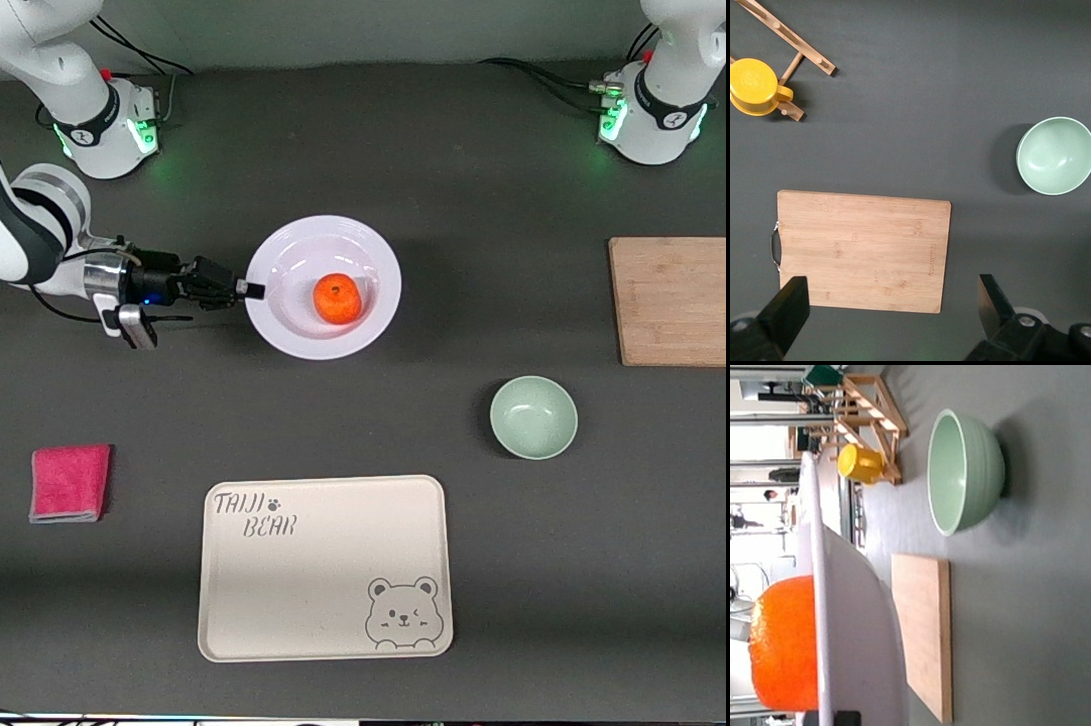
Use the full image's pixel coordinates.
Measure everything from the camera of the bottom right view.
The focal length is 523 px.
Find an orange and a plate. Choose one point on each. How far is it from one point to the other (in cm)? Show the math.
Orange: at (787, 645), depth ≈ 20.7 cm
Plate: at (859, 624), depth ≈ 17.7 cm
Gap across the image ≈ 3.1 cm
Depth gap = 20.7 − 17.7 = 3.0 cm
Distance = √(gap across the image² + depth gap²) = √(3.1² + 3.0²) = 4.3 cm
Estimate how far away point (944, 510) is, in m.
0.615
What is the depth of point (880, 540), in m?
1.258
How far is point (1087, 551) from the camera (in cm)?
40.2
